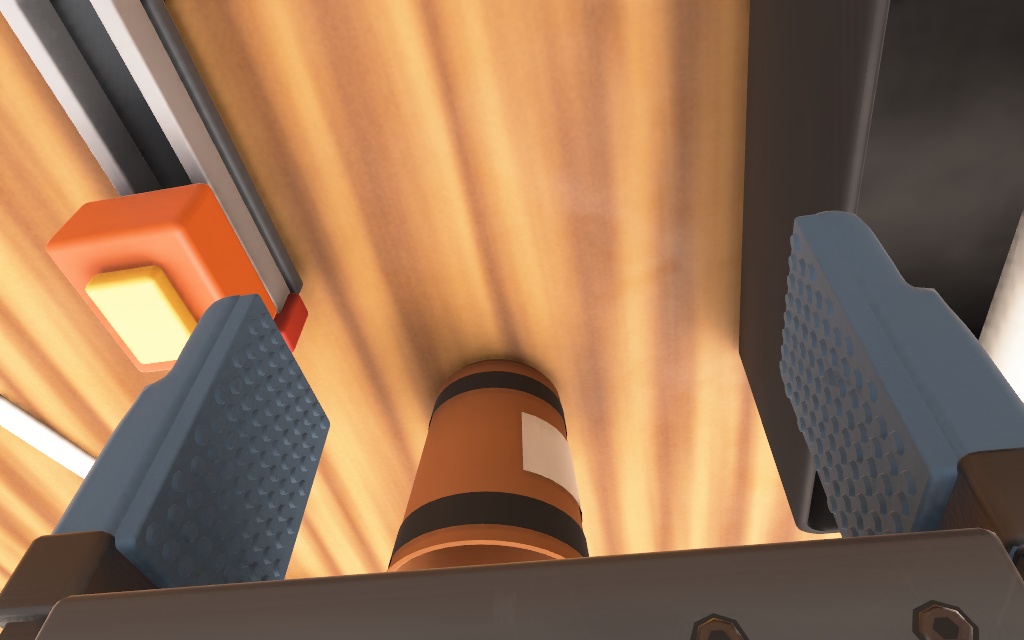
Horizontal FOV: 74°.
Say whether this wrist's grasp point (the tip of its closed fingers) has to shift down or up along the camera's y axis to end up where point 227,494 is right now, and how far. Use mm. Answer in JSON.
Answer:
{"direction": "down", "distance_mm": 25}

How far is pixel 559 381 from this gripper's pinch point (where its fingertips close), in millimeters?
188

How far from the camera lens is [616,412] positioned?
1.080ft

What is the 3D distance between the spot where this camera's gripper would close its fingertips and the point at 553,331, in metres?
0.17

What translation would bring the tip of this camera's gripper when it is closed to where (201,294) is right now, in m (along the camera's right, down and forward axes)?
(-0.097, -0.010, 0.074)

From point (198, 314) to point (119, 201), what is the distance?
4.2 centimetres

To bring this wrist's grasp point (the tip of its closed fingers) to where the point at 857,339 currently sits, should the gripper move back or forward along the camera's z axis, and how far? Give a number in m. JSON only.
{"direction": "back", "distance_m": 0.041}

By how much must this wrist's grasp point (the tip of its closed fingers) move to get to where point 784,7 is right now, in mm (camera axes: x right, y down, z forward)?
(65, -81, 39)

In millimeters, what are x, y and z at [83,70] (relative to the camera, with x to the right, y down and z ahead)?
(-130, -76, 206)

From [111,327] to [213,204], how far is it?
2.05 inches

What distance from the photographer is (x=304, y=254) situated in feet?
0.89

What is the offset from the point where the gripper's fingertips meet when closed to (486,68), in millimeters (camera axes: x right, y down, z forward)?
(-12, -85, 90)

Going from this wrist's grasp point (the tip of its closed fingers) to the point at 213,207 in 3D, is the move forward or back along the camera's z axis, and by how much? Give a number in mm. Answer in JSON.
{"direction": "forward", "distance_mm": 77}

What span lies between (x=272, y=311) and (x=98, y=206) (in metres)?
0.06

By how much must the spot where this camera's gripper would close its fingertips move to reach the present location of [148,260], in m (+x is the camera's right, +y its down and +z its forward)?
(-0.109, -0.020, 0.066)

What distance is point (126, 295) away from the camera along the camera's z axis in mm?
196

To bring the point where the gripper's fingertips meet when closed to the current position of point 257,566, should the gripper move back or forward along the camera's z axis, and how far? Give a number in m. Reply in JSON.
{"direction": "back", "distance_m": 0.018}

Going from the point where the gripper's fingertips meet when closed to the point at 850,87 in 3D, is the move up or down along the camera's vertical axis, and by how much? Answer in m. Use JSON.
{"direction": "up", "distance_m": 0.049}

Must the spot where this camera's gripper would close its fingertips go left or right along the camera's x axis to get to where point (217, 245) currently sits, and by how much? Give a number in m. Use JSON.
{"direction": "left", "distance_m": 0.093}

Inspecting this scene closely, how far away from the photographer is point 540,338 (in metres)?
0.30
